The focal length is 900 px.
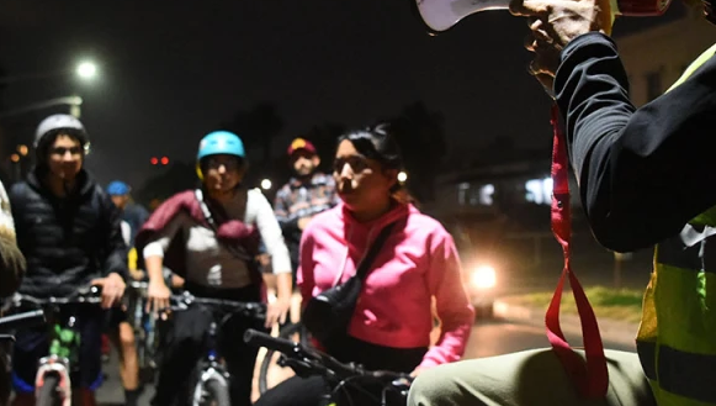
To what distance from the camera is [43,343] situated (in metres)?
5.54

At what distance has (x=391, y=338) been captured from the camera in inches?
151

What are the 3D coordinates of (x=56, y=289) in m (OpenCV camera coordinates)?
(-1.88, 0.53, 5.73)

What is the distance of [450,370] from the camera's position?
6.28ft

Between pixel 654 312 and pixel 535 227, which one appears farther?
pixel 535 227

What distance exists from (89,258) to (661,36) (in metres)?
38.6

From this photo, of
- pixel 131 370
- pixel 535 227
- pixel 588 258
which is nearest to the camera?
pixel 131 370

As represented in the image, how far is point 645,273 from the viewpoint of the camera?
23.1m

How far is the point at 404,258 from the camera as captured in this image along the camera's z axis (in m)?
3.84

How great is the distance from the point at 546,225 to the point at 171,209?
3194 cm

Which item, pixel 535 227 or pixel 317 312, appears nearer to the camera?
pixel 317 312

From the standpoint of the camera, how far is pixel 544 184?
131 feet

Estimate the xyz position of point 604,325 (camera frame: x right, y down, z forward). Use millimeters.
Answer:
(3599, 1773, 13146)

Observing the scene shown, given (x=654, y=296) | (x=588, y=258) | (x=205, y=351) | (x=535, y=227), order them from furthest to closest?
(x=535, y=227) > (x=588, y=258) > (x=205, y=351) > (x=654, y=296)

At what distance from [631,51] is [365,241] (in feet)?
134

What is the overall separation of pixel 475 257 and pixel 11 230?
12.0 metres

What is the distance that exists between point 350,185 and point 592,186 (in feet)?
8.57

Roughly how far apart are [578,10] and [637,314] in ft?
43.7

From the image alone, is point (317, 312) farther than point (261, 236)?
No

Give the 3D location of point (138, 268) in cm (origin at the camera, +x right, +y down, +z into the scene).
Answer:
(-264, 78, 1107)

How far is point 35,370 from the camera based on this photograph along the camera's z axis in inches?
214

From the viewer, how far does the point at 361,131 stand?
4113mm

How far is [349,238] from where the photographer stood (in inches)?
159
